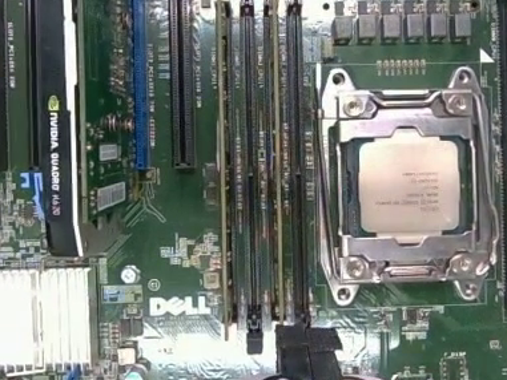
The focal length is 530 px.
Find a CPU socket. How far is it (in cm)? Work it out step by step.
Position in the image: (409, 214)
Endpoints: (403, 90), (410, 282)
Size in pixels = √((410 - 403)² + (282 - 90)²) = 192 px
True size ≈ 8.2 cm
Depth = focal length × true size / size in pixels = 530 × 8.2 / 192 = 22.6 cm
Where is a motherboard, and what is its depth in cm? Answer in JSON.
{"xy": [245, 93], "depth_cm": 22.8}
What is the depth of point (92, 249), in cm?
17.2
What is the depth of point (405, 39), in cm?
23.1
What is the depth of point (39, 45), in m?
0.160
